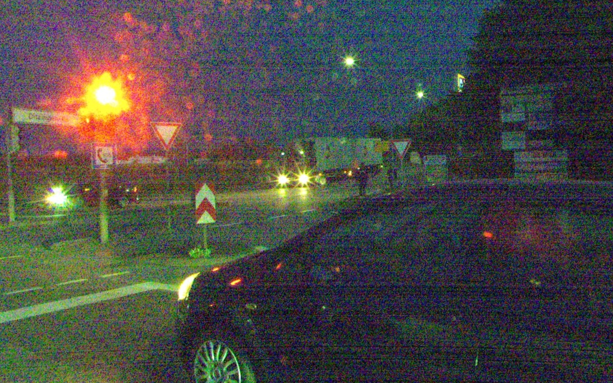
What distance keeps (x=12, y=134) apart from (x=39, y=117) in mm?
1032

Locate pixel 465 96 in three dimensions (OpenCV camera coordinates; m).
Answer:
(8.66, -4.97, 26.72)

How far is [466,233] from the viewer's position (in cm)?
251

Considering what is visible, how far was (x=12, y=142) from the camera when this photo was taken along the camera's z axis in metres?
18.3

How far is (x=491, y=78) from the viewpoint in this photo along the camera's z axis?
81.8 feet

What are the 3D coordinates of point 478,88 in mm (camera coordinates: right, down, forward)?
(9154, -5276, 25943)

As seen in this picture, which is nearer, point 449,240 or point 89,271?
point 449,240

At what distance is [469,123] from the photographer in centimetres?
2815

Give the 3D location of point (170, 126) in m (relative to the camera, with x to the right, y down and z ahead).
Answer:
(-3.62, -1.69, 14.14)

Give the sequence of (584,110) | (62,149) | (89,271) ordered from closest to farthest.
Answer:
1. (89,271)
2. (62,149)
3. (584,110)

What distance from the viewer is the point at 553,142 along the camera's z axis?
23.2 m

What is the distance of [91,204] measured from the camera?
25572 mm

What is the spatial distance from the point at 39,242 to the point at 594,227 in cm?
1378

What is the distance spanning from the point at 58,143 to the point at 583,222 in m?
12.2

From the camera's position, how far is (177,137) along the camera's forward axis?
564 inches

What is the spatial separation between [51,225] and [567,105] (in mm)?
20876

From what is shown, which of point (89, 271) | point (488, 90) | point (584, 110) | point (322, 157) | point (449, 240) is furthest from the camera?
point (322, 157)

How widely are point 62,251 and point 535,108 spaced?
21.0 metres

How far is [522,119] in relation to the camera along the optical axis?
24.0 m

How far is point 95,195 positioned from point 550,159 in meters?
22.0

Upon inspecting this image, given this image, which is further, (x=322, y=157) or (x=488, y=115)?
(x=322, y=157)

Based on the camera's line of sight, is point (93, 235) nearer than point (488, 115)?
Yes

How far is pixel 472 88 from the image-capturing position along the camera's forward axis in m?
25.7
